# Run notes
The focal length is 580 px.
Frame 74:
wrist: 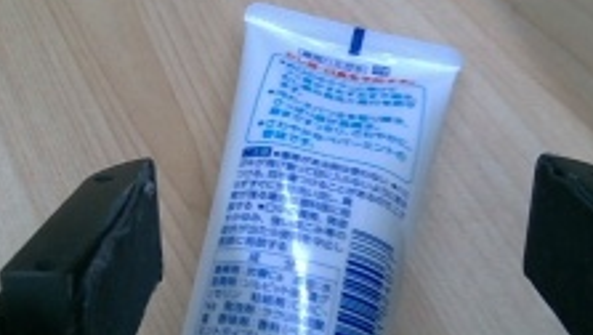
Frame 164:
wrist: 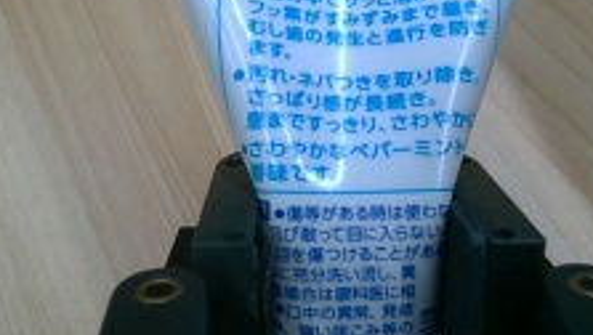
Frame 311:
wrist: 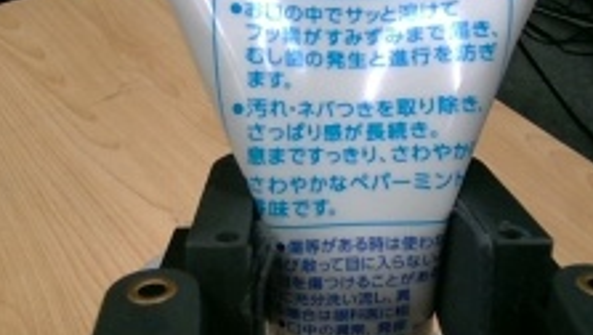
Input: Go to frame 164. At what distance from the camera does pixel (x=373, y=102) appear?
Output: 77 mm, roughly.
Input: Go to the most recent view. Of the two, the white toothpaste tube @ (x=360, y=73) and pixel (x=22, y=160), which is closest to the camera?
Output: The white toothpaste tube @ (x=360, y=73) is closer.
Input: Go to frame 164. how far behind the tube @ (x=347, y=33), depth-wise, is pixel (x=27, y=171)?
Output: That's about 116 mm.
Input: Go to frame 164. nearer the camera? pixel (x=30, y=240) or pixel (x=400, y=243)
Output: Pixel (x=400, y=243) is closest.
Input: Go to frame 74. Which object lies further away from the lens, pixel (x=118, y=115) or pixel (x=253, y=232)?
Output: Pixel (x=118, y=115) is more distant.
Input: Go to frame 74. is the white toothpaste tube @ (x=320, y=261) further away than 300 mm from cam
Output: no
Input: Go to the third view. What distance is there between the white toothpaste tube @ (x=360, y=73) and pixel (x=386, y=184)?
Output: The distance is about 16 mm.
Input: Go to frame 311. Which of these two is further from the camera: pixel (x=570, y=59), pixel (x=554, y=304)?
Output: It's pixel (x=570, y=59).
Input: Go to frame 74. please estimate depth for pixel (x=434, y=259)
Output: Depth: 149 mm.
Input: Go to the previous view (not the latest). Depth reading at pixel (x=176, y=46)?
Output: I'd say 205 mm.
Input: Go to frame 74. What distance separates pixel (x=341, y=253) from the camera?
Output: Depth: 122 mm.
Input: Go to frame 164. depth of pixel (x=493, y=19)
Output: It's roughly 76 mm from the lens.
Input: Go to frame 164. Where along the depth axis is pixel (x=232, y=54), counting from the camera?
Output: Approximately 77 mm.
